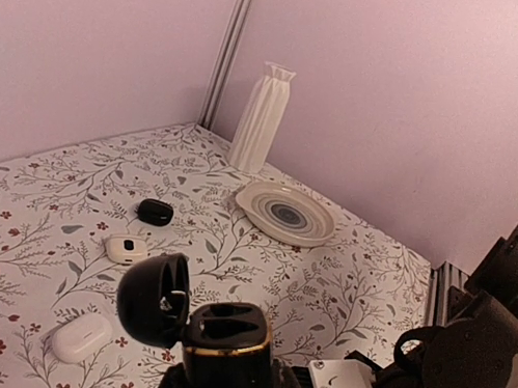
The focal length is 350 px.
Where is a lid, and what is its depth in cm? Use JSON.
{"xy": [154, 289], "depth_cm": 8.0}
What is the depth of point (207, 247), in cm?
51.7
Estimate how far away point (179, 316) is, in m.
0.082
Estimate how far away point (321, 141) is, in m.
0.824
